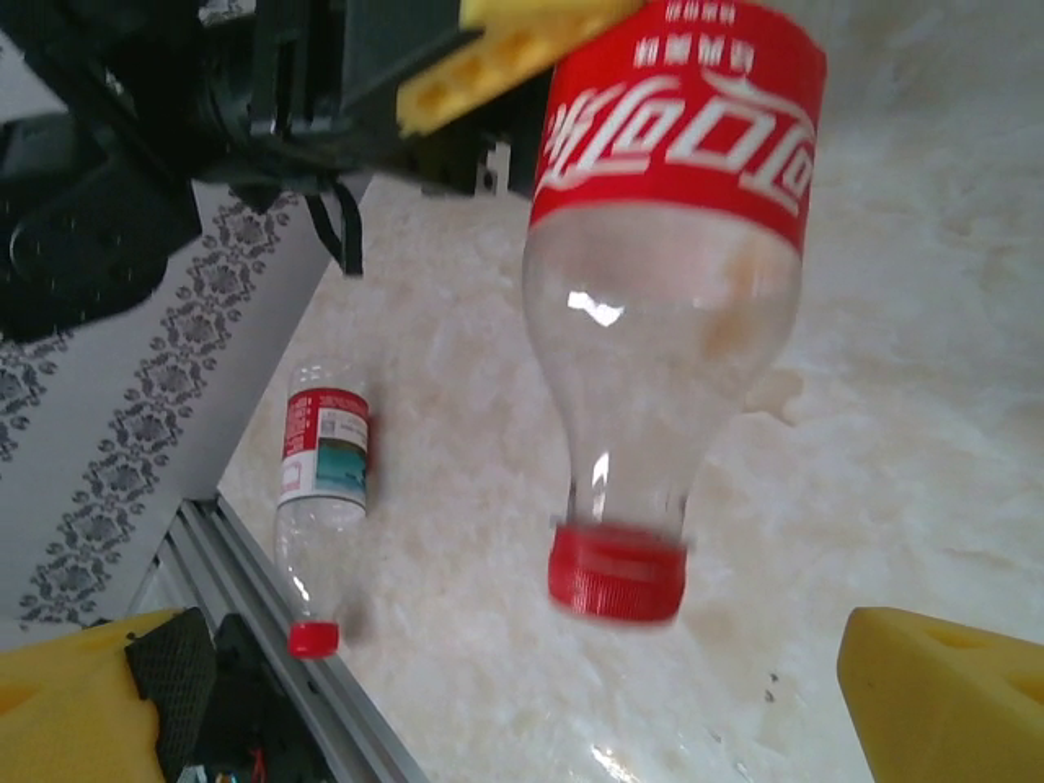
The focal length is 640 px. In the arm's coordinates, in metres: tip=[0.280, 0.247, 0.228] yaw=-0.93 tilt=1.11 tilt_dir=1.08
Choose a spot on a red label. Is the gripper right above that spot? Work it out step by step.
Red label: pixel (687, 106)
Going straight down, the gripper lands at: (898, 698)
Error right in the image ≈ 0.035 m (as if seen from straight overhead; perspective puts the point's pixel left of the landing spot)
Error up in the image ≈ 0.096 m
Image right, in the arm's axes = (cos(yaw), sin(yaw)) = (cos(-0.93), sin(-0.93)) = (0.598, -0.802)
Image up, in the arm's axes = (-sin(yaw), cos(yaw)) = (0.802, 0.598)
Move = error right · image right + error up · image up = 0.035 · (0.598, -0.802) + 0.096 · (0.802, 0.598) = (0.098, 0.029) m
New position = tip + move = (0.280, 0.247) + (0.098, 0.029) = (0.378, 0.276) m
Length of the move = √(0.098² + 0.029²) = 0.102 m
Lined up (within 0.02 m)? 0.102 ≥ 0.02, so no
